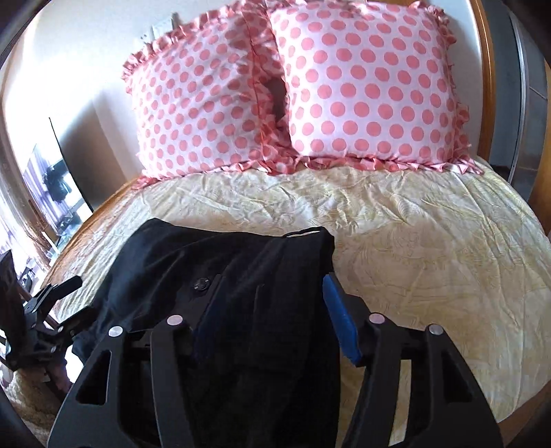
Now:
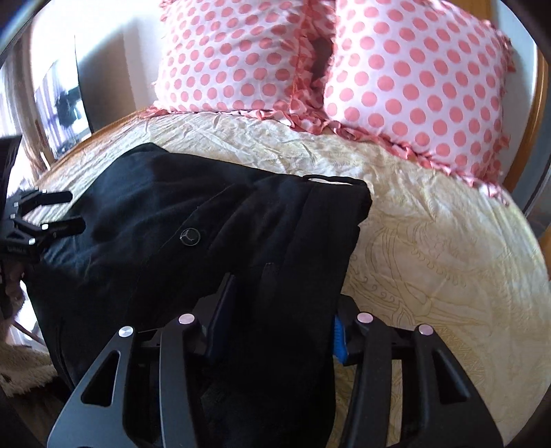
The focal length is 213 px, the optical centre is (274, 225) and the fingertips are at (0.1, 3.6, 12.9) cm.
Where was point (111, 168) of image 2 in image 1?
[127, 248]
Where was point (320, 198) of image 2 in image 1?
[291, 252]
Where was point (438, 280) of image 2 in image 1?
[416, 272]
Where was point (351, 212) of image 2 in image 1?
[316, 259]
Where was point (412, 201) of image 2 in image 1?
[382, 210]
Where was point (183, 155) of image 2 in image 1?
[184, 228]
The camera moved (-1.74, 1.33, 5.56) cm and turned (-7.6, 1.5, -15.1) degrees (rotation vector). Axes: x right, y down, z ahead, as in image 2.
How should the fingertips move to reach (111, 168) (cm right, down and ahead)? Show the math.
Match in image 1: (127, 248)
Lens distortion: too large to triangulate
Depth: about 21.6 cm
Right of the camera: about -22.0 cm
Down from the camera: about -7.6 cm
Offset = (right, down, depth) - fingertips = (-22.0, -7.6, 21.6) - (0.1, 3.6, 12.9) = (-22.1, -11.2, 8.7) cm
Between the fingers? no
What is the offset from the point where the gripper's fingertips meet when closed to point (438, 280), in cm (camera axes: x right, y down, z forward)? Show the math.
Match in image 1: (416, 272)
Lens distortion: too large to triangulate
Depth: about 14.7 cm
Right of the camera: about 15.0 cm
Down from the camera: about 5.1 cm
Offset = (right, down, depth) - fingertips = (15.0, 5.1, 14.7) - (0.1, 3.6, 12.9) = (14.9, 1.5, 1.8) cm
Between the fingers? no
